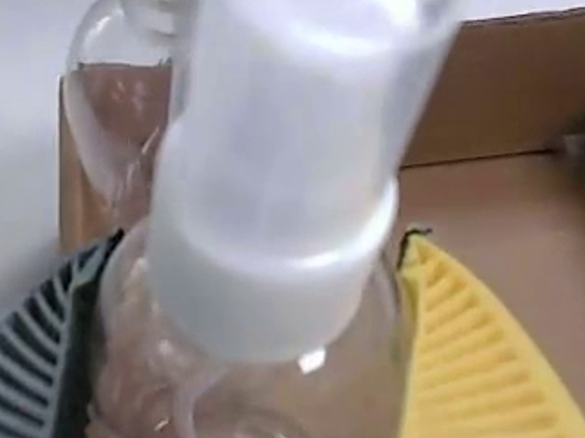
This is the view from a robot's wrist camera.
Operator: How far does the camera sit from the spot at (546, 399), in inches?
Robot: 3.9in
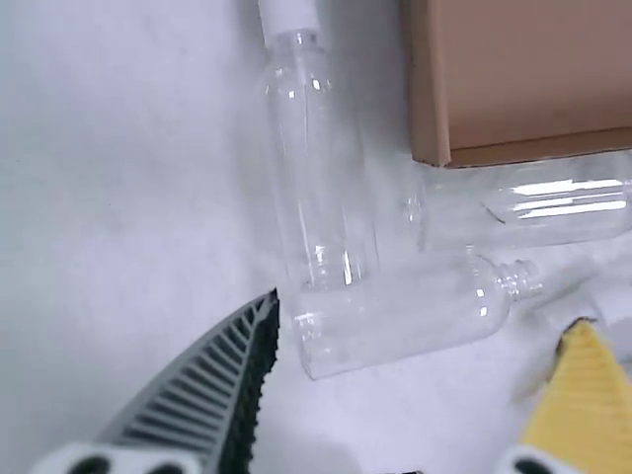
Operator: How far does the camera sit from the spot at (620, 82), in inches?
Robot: 7.9in
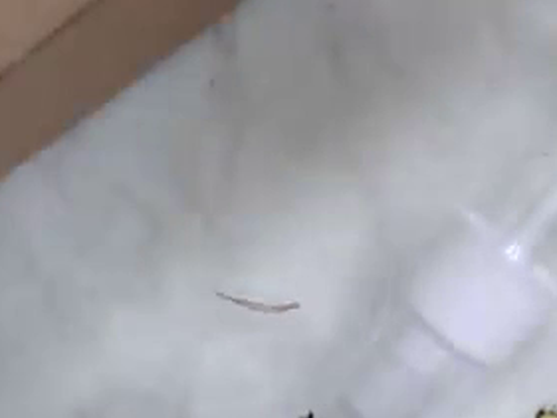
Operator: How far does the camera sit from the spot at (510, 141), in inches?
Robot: 6.3in
